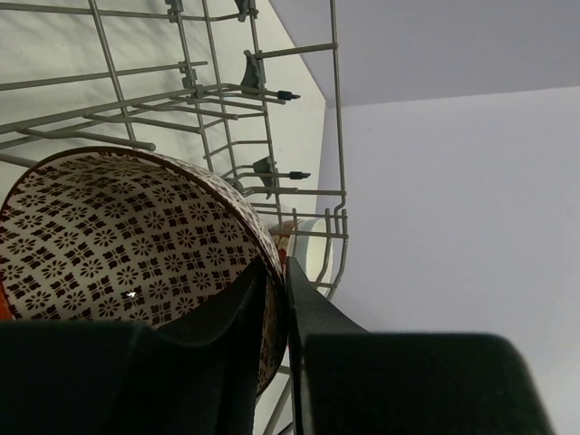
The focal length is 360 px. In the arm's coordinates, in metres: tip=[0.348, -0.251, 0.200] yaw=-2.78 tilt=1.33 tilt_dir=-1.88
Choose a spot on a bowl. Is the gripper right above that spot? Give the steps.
Bowl: pixel (115, 233)
Where the gripper would land: (134, 252)
Offset right in the image ~ -0.006 m
Offset up in the image ~ 0.010 m
Image right, in the arm's axes = (cos(yaw), sin(yaw)) = (cos(-2.78), sin(-2.78)) = (-0.935, -0.354)
Image up, in the arm's axes = (-sin(yaw), cos(yaw)) = (0.354, -0.935)
Move = offset right * image right + offset up * image up = -0.006 * (-0.935, -0.354) + 0.010 * (0.354, -0.935) = (0.009, -0.007) m
New position = tip + move = (0.348, -0.251) + (0.009, -0.007) = (0.357, -0.258) m
Length of the move = sqrt(0.009**2 + (-0.007)**2) = 0.011 m
Lined up (within 0.02 m)? 0.011 < 0.02, so yes
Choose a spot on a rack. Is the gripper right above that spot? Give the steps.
Rack: pixel (198, 104)
Where the gripper would land: (134, 252)
Offset right in the image ~ 0.150 m
Offset up in the image ~ 0.126 m
Image right, in the arm's axes = (cos(yaw), sin(yaw)) = (cos(-2.78), sin(-2.78)) = (-0.935, -0.354)
Image up, in the arm's axes = (-sin(yaw), cos(yaw)) = (0.354, -0.935)
Move = offset right * image right + offset up * image up = 0.150 * (-0.935, -0.354) + 0.126 * (0.354, -0.935) = (-0.096, -0.171) m
New position = tip + move = (0.348, -0.251) + (-0.096, -0.171) = (0.252, -0.422) m
Length of the move = sqrt((-0.096)**2 + (-0.171)**2) = 0.196 m
Lined up (within 0.02 m)? 0.196 >= 0.02, so no
